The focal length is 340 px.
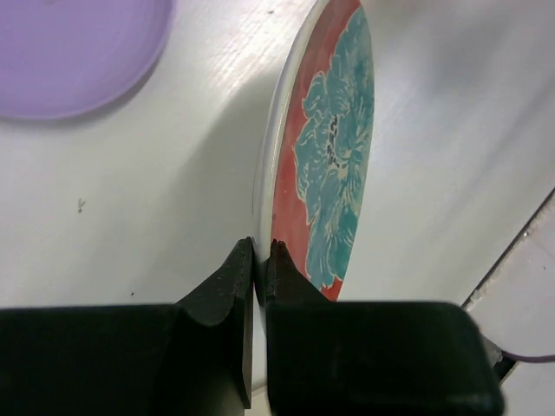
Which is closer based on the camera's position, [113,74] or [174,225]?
[113,74]

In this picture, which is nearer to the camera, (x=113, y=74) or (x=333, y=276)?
(x=333, y=276)

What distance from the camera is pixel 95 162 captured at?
270 mm

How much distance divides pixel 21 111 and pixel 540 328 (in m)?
0.598

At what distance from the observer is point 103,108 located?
10.39 inches

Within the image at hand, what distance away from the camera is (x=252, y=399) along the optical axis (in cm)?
35.0

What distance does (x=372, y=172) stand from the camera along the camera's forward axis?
330mm

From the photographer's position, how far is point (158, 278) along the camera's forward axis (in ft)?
0.994

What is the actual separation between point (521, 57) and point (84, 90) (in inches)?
16.10

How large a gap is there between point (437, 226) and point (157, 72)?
0.309 metres

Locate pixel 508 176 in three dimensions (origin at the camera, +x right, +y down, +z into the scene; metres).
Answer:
(0.251, -0.035, 0.371)

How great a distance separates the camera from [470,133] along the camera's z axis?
347 millimetres

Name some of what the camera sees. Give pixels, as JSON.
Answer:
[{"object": "red floral plate", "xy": [334, 156]}]

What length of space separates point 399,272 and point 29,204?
347 mm

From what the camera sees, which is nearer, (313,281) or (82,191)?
(313,281)

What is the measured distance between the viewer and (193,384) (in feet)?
0.169

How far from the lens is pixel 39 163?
0.857 ft

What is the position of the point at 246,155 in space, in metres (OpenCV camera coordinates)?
(-0.030, -0.046, 0.298)
